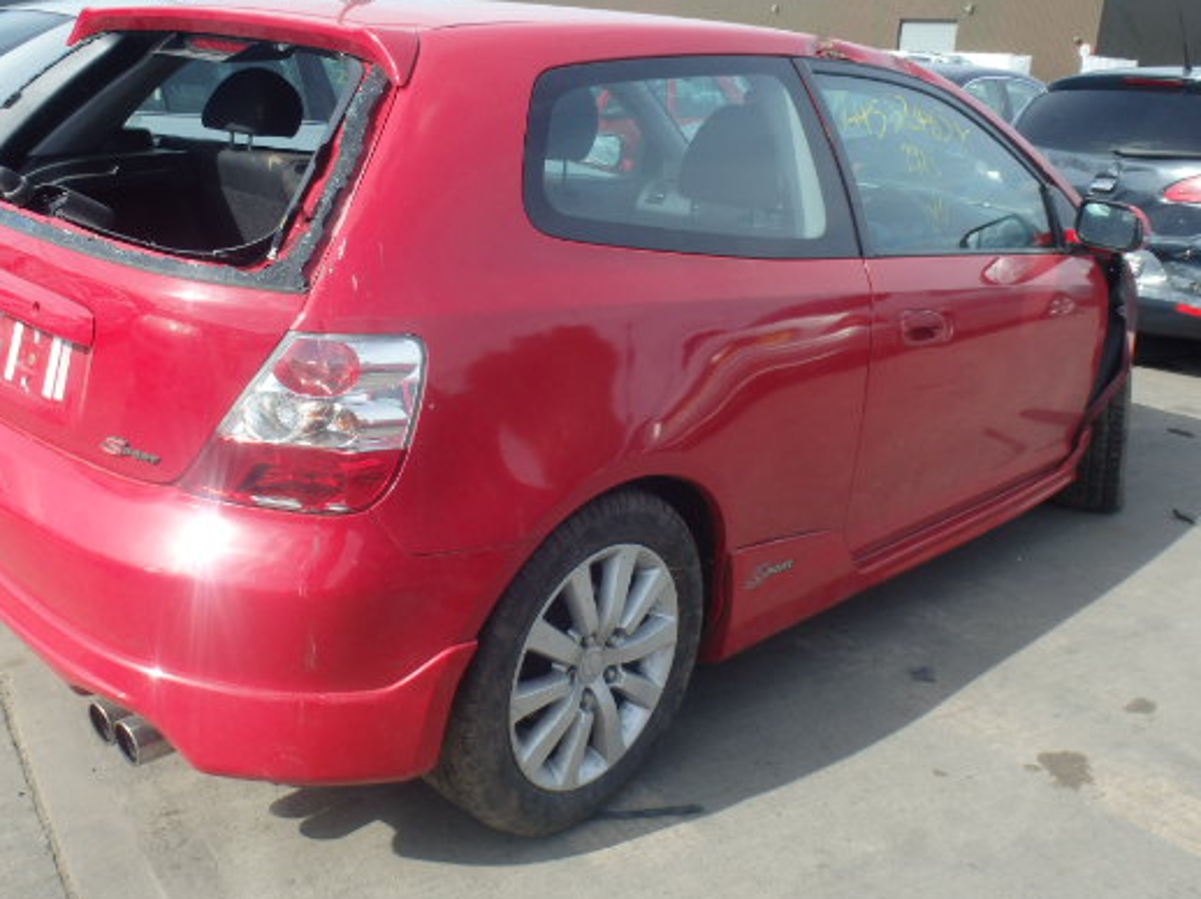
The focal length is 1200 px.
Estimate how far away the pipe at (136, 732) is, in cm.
193.2
